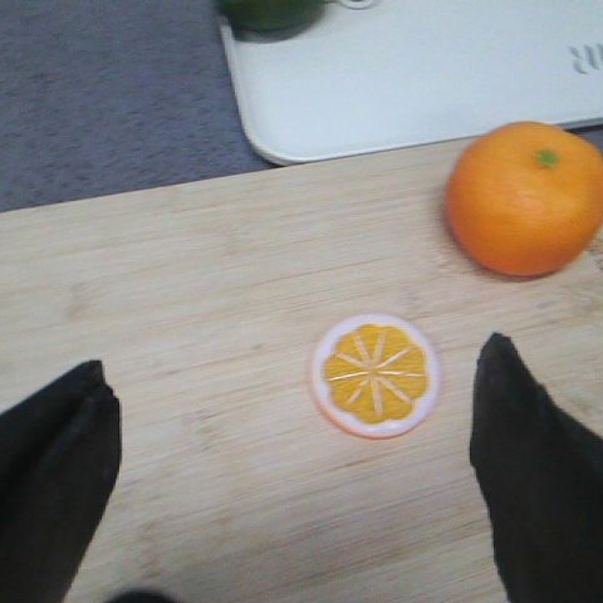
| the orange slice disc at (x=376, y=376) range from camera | 26.7 centimeters |
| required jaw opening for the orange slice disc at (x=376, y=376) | 5.6 centimeters |
